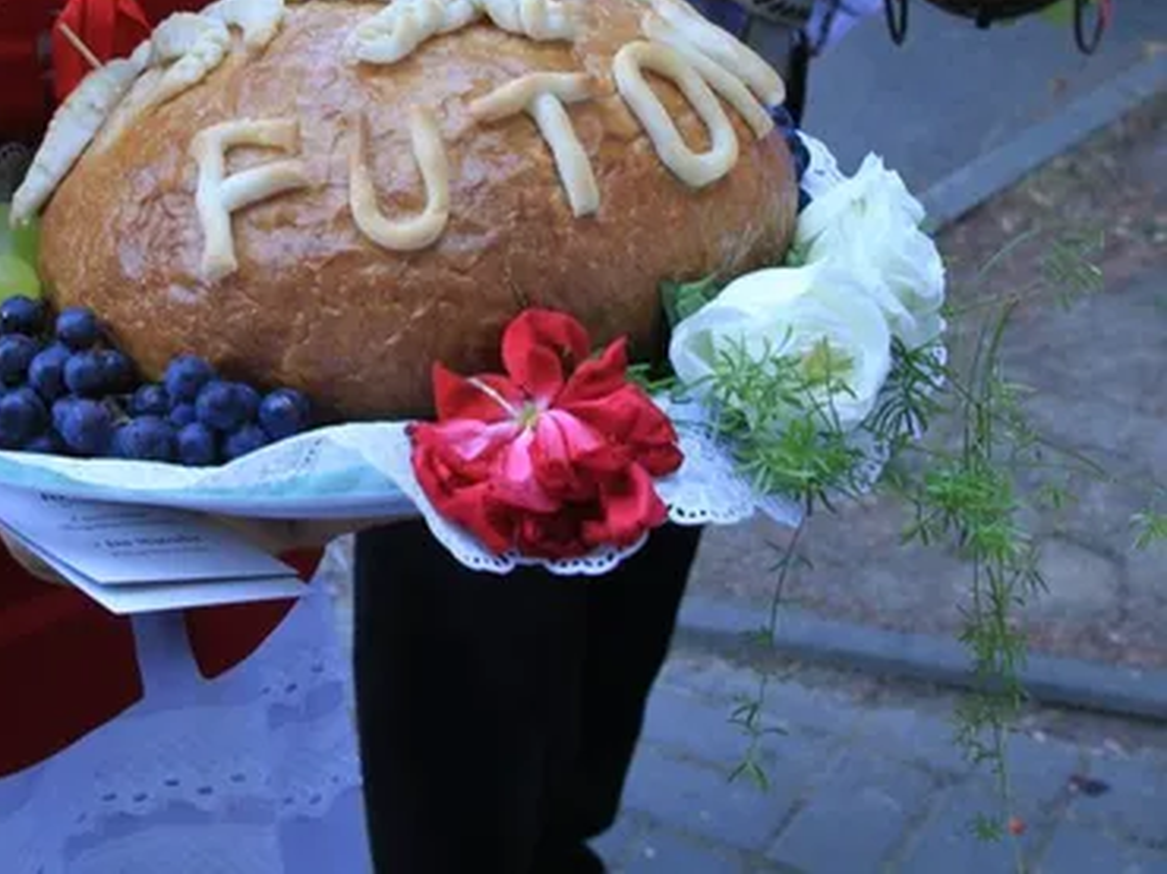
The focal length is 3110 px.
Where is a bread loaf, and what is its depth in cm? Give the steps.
Position in the image: (408, 175)
Endpoints: (17, 212), (774, 130)
Apparent size = sqrt((774 - 17)^2 + (212 - 130)^2) = 761 px
Physical size ≈ 28.5 cm
Depth = focal length * physical size / apparent size = 3110 * 28.5 / 761 = 116.5 cm
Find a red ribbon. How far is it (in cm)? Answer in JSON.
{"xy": [96, 26], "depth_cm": 121.2}
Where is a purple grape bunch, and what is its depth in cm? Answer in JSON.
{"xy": [96, 392], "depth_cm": 113.1}
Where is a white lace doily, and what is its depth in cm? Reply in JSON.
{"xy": [228, 490], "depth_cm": 107.2}
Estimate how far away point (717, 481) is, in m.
1.093
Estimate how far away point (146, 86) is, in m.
1.209
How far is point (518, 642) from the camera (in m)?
1.862
